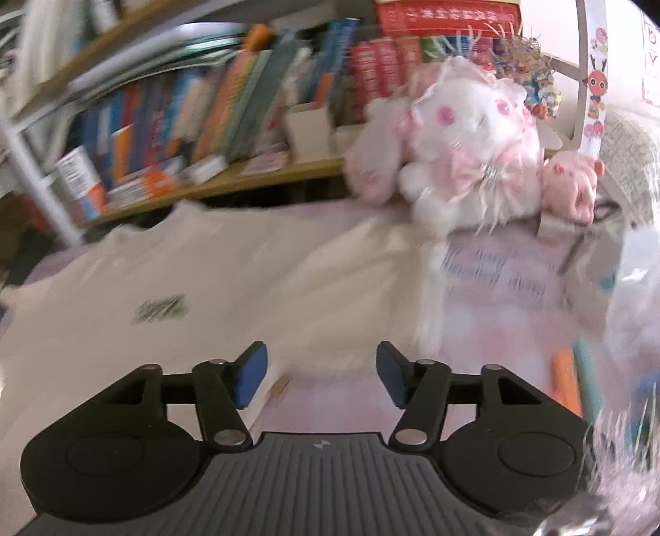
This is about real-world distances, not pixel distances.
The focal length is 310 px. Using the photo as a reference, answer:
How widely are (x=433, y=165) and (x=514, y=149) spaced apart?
0.291ft

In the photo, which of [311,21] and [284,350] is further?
[311,21]

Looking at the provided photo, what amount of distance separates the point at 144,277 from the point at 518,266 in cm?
42.7

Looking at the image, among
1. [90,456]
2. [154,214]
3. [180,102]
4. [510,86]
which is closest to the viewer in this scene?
[90,456]

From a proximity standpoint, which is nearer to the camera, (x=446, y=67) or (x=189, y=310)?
(x=446, y=67)

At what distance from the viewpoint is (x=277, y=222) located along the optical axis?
0.38m

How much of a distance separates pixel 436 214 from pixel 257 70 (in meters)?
0.31

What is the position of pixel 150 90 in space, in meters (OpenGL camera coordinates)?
(-0.273, 0.292, -0.369)

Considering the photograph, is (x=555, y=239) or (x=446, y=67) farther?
(x=555, y=239)

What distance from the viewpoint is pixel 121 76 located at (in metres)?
0.31

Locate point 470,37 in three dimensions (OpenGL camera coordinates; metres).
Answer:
(0.184, 0.294, -0.264)

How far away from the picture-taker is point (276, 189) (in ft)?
1.49

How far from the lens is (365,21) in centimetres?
29.8

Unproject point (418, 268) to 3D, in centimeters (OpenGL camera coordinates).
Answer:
(9.0, 0.6, -27.9)

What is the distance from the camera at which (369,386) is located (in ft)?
0.69

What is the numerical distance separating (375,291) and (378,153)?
148 millimetres

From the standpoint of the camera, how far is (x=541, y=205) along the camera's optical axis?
26.1 centimetres

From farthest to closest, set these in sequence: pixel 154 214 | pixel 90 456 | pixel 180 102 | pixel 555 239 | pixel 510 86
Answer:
pixel 154 214 → pixel 180 102 → pixel 555 239 → pixel 510 86 → pixel 90 456

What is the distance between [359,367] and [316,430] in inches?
2.27

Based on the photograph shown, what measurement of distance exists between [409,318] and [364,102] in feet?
0.92

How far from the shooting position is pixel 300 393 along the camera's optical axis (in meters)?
0.22

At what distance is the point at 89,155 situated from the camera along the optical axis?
449 mm

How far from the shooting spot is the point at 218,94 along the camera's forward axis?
38.4 centimetres
